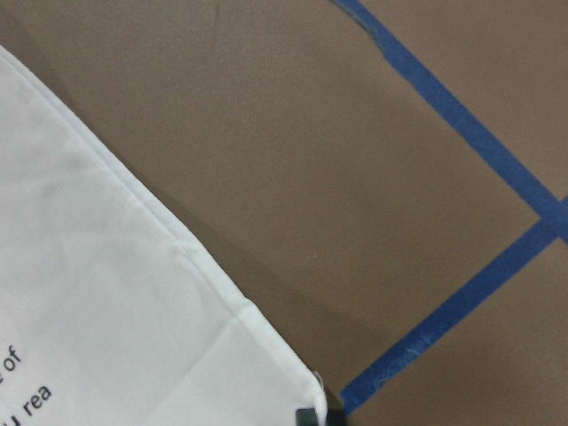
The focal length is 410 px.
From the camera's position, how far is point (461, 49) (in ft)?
0.603

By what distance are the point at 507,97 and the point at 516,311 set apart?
0.304ft

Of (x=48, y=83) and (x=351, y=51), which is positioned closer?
(x=351, y=51)

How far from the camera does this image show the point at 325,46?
0.193 metres

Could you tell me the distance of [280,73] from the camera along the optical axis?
7.68 inches

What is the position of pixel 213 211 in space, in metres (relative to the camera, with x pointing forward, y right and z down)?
(0.196, -0.034, 0.000)

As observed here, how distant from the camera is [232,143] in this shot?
196mm

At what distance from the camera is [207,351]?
7.40 inches

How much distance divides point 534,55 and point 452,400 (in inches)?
6.07

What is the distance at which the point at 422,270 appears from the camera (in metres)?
0.180

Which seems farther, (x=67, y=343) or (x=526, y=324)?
(x=67, y=343)

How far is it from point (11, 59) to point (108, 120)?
64 millimetres

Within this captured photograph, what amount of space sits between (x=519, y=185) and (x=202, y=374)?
16.3 cm

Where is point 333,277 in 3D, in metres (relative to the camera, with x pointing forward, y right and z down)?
(0.186, 0.022, 0.030)

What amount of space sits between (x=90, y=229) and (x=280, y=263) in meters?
0.094

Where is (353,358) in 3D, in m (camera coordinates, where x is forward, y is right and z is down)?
(0.182, 0.030, 0.065)

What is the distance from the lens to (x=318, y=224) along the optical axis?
0.617 feet

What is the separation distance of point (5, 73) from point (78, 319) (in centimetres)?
13.3

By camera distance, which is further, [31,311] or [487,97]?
[31,311]

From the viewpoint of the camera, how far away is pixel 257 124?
0.640ft

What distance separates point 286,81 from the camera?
194 millimetres
